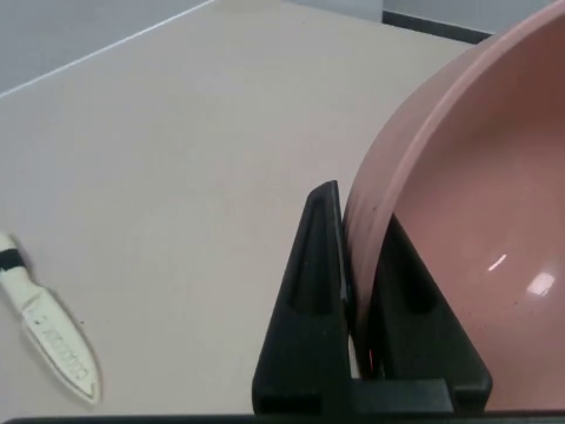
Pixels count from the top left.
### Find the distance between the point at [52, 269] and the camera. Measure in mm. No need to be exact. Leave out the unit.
339

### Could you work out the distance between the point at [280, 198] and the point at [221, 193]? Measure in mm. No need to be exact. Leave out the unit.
60

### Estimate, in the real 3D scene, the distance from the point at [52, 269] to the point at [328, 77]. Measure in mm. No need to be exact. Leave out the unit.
419

